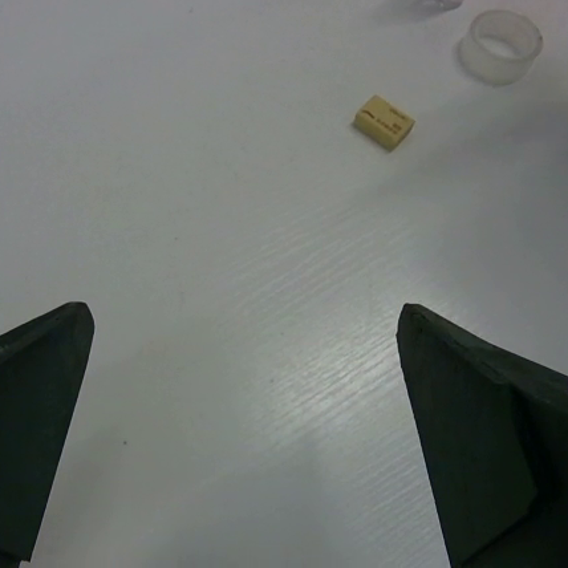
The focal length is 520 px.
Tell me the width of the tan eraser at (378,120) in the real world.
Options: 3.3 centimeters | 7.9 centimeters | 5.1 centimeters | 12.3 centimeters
3.3 centimeters
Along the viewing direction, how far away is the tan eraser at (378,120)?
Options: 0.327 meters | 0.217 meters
0.327 meters
